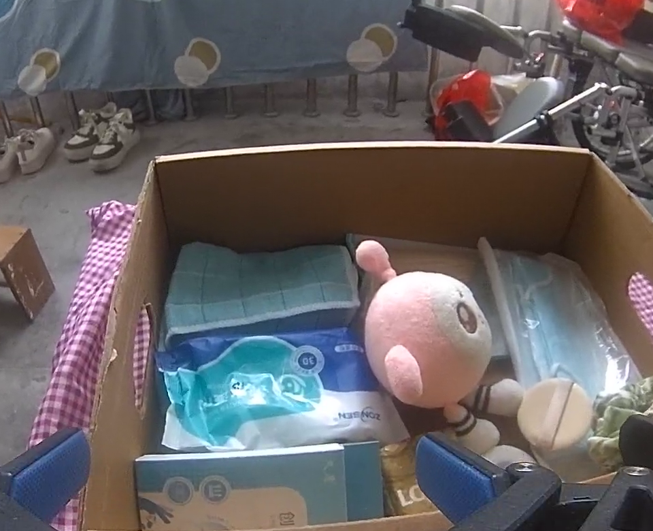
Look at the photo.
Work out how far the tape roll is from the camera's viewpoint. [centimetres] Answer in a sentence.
I can't see the tape roll here.
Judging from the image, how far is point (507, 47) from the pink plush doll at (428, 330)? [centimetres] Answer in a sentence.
The straight-line distance between point (507, 47) and the pink plush doll at (428, 330) is 113.4 centimeters.
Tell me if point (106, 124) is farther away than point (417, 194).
Yes
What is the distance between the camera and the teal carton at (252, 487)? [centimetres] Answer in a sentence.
The distance from the camera to the teal carton at (252, 487) is 23.4 centimeters.
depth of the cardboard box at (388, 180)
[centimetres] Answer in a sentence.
The camera's distance to the cardboard box at (388, 180) comes out to 38.9 centimeters.
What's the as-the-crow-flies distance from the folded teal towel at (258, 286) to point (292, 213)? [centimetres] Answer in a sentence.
Going straight from the folded teal towel at (258, 286) to point (292, 213) covers 6.8 centimeters.
